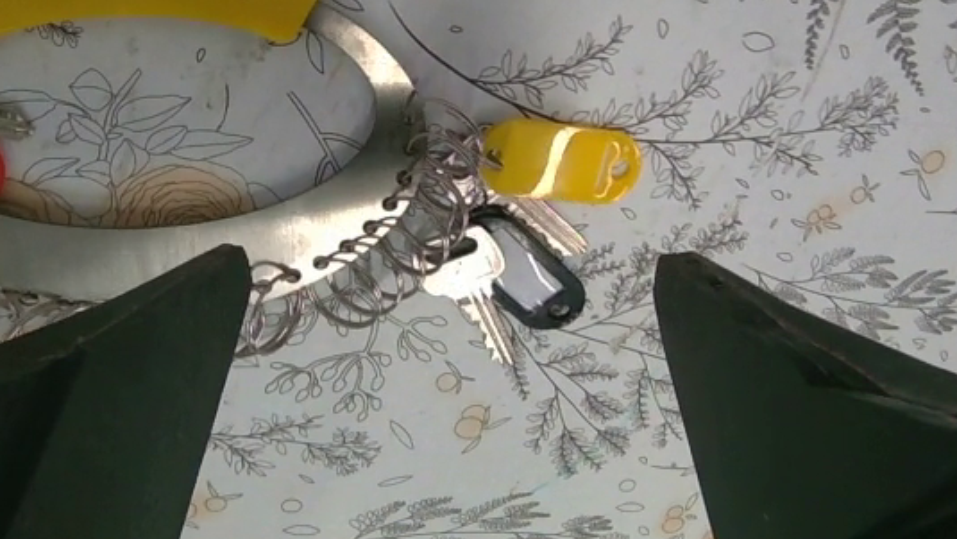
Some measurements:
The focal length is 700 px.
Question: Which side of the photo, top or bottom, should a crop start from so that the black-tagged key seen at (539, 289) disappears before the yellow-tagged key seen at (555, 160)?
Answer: Bottom

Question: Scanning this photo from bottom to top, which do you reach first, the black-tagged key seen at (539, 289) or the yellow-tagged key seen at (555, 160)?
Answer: The black-tagged key

